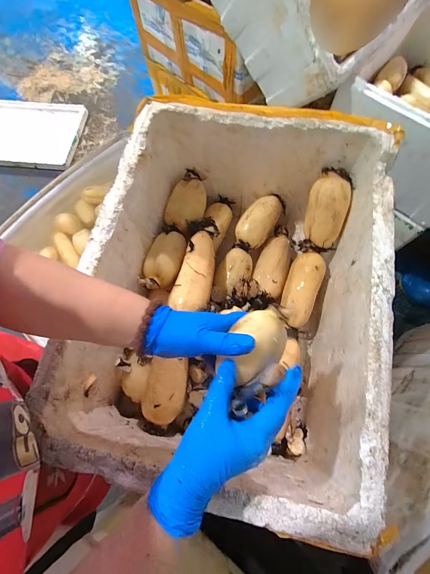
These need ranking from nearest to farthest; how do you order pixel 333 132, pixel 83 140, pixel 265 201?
pixel 333 132, pixel 265 201, pixel 83 140

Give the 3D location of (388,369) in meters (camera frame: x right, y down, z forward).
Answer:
(0.217, 0.103, 0.357)

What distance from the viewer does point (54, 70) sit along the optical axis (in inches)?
78.90

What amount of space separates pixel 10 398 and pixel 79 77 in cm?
247.1

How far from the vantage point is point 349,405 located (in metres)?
0.392

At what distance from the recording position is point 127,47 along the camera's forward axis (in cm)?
218.9

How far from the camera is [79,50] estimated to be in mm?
2158

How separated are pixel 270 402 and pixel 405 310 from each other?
1.248 meters

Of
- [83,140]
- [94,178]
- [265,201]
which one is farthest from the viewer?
[83,140]

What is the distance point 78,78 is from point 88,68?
0.369ft

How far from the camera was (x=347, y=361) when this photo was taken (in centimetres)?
43.2

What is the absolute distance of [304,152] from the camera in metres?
0.541

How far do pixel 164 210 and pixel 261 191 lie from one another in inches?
9.10

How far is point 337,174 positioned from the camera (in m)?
0.548

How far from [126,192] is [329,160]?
0.382m

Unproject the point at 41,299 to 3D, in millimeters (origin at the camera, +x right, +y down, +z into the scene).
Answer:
(-179, 13, 295)

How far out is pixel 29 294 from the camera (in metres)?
0.292

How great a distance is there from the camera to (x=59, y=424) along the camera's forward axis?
0.390 meters

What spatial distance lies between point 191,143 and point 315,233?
0.313 metres

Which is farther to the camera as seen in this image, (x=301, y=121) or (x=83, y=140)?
(x=83, y=140)

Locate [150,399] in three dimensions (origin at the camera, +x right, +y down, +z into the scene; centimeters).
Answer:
(-10.9, 19.1, 48.4)

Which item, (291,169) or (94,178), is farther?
(94,178)

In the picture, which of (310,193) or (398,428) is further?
(398,428)
